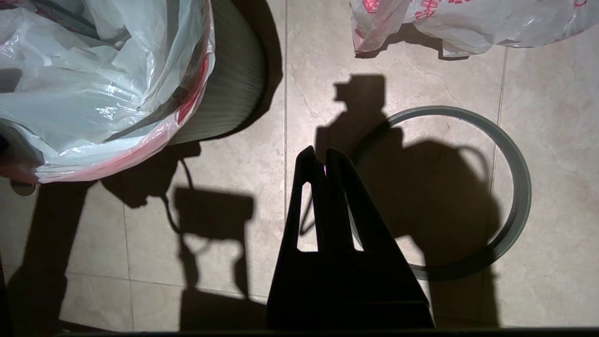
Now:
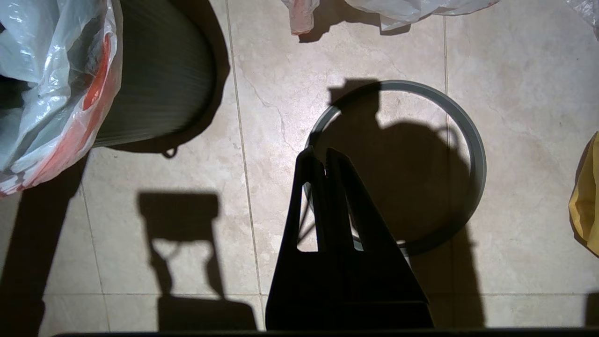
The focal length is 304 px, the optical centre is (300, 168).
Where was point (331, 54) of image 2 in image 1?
[385, 73]
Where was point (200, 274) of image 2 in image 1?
[228, 272]
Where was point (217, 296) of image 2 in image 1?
[241, 296]
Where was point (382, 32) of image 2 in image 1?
[441, 56]
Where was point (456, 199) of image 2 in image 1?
[494, 230]
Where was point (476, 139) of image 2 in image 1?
[524, 173]
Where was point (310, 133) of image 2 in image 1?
[355, 148]
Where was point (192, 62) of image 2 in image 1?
[252, 68]
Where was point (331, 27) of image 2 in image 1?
[389, 45]
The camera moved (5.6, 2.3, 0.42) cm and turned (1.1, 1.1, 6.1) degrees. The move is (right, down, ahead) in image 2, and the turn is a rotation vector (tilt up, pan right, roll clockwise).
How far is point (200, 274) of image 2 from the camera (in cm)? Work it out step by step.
In image 1: (228, 272)
Lens distortion: small
Without the rotation = (228, 272) rotated by (-1.1, -1.1, -6.1) degrees = (233, 287)
Parallax in x = 233 - 200 = 33 px
Pixels from centre = 233 - 300 = -67 px
Depth = (focal length × move right - pixels from centre × move ahead) / parallax = (304 × 5.6 - (-67) × 0.42) / 33 = (1702.4 - (-28.14)) / 33 = 1730.54 / 33 = 52.4 cm
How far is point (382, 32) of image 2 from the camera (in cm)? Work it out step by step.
In image 1: (441, 56)
Lens distortion: small
Without the rotation = (441, 56) rotated by (-1.1, -1.1, -6.1) degrees = (421, 50)
Parallax in x = 421 - 382 = 39 px
Pixels from centre = 421 - 300 = 121 px
Depth = (focal length × move right - pixels from centre × move ahead) / parallax = (304 × 5.6 - 121 × 0.42) / 39 = (1702.4 - 50.82) / 39 = 1651.58 / 39 = 42.3 cm
